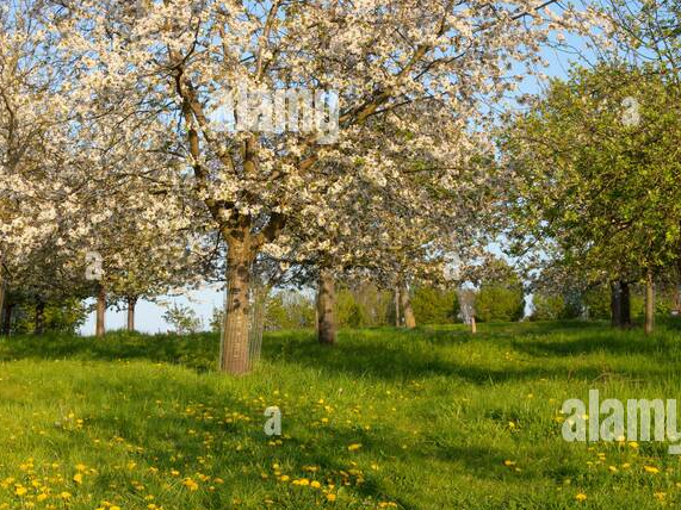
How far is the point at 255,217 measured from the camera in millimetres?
23008

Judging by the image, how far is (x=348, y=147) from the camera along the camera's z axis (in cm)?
2004

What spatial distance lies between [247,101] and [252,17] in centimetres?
216

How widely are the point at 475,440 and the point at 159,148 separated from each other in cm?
1080

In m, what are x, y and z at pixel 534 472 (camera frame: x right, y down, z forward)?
(2.38, 2.66, 11.63)

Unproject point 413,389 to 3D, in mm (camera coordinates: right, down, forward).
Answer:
(1428, 2658, 18538)

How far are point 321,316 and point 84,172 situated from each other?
13.4 meters

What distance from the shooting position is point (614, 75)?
1650 cm

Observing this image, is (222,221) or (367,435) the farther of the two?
(222,221)

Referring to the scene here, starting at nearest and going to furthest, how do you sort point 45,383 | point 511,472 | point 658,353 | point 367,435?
point 511,472
point 367,435
point 45,383
point 658,353

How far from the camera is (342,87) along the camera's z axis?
63.8 ft

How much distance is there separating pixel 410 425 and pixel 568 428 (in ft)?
8.16

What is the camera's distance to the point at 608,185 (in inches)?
614

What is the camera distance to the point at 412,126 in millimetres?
19566

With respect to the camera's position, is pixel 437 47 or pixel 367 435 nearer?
pixel 367 435

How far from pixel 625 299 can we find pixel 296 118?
2554 cm

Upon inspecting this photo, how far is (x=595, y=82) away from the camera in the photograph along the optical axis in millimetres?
17041

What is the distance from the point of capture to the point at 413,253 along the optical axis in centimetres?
2582

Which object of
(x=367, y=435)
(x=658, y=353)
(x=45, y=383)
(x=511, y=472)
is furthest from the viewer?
(x=658, y=353)

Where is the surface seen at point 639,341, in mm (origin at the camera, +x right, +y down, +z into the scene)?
(8988, 2534, 28241)

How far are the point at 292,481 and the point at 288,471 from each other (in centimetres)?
63

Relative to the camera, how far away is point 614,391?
16012 mm

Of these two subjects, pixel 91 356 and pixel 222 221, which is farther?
pixel 91 356
